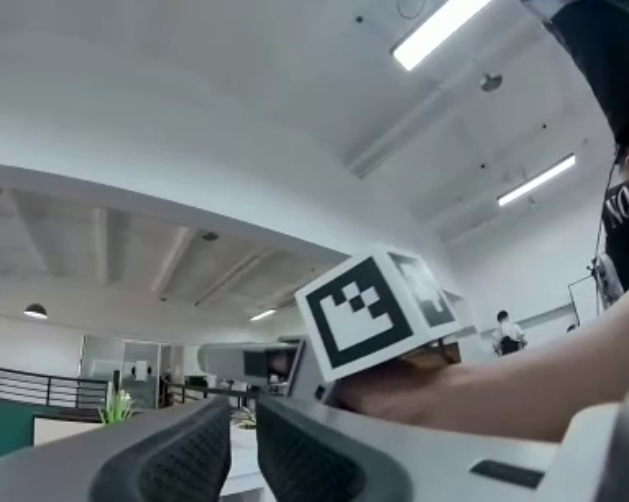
[request] How far is the spot at pixel <17, 250> from me, looking through this camera, in m? Digits only.
[reply] 2.70
[request] Distance to the spot at pixel <436, 177> exceeds distance to the spot at pixel <192, 205> by how much, in m? Digits only.
[reply] 2.39
[request] does the spot at pixel <132, 256> exceed 10 meters in distance from the camera
[reply] Nope.
[request] Which is farther from the spot the photo was taken from, the spot at pixel <28, 309> or the spot at pixel <230, 148>?
[reply] spot at pixel <28, 309>
[request] Need depth of the spot at pixel <92, 261> from the camera. Measure in m. Digits only.
[reply] 3.87
